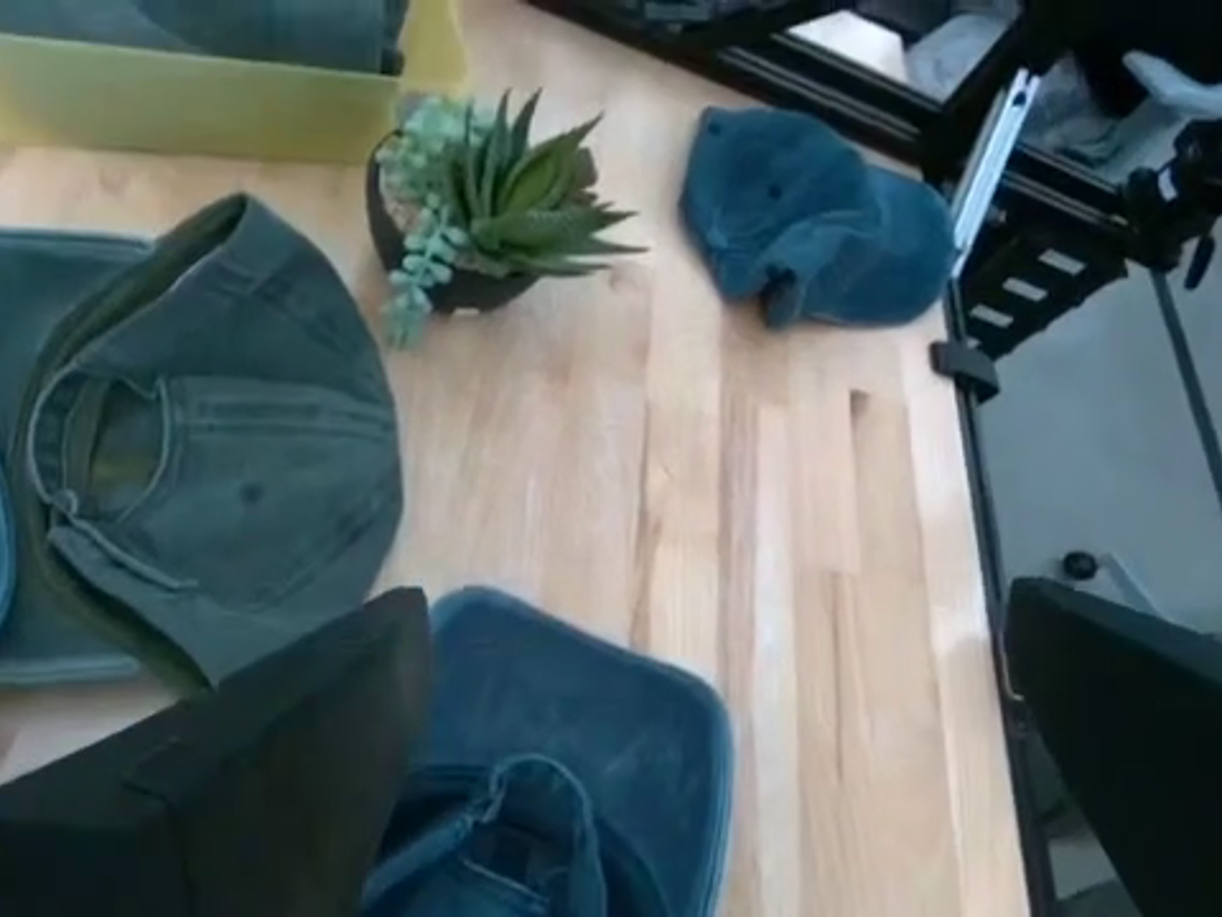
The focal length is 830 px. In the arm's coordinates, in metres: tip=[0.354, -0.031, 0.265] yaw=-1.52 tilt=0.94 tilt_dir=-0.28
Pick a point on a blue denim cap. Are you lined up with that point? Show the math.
Blue denim cap: at (821, 230)
Where the gripper would land if lowered vertically: (384, 830)
Gap right in the picture ≈ 0.205 m
Gap up in the picture ≈ 0.346 m
Picture right, in the arm's axes = (cos(yaw), sin(yaw)) = (cos(-1.52), sin(-1.52)) = (0.051, -0.999)
Picture up, in the arm's axes = (-sin(yaw), cos(yaw)) = (0.999, 0.051)
Move = gap right × picture right + gap up × picture up = 0.205 × (0.051, -0.999) + 0.346 × (0.999, 0.051) = (0.356, -0.187) m
New position = tip + move = (0.354, -0.031) + (0.356, -0.187) = (0.710, -0.218) m
Distance to move = √(0.356² + (-0.187)²) = 0.402 m
Lined up (within 0.02 m)? 0.402 ≥ 0.02, so no
